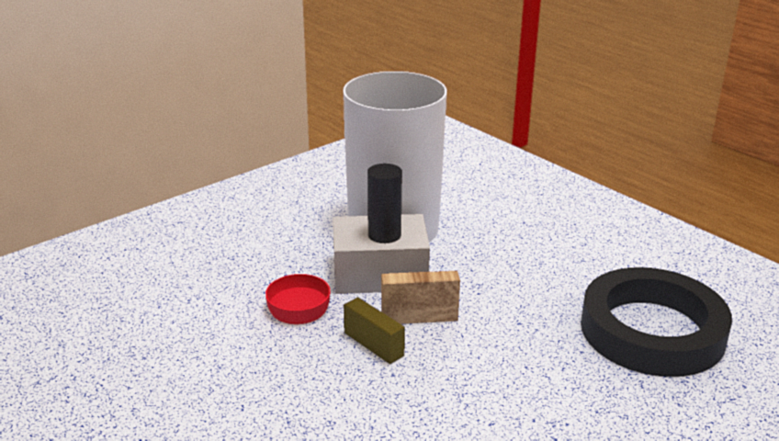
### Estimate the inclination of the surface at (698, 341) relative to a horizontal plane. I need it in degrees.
Roughly 0°

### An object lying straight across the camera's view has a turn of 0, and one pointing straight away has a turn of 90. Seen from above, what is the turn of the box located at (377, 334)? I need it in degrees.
Roughly 47°

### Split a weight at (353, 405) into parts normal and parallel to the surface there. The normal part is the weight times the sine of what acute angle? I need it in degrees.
Roughly 90°

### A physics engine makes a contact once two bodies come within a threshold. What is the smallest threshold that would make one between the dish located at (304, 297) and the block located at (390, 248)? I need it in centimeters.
Roughly 0.8 cm

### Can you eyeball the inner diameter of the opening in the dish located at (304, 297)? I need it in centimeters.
Roughly 5.0 cm

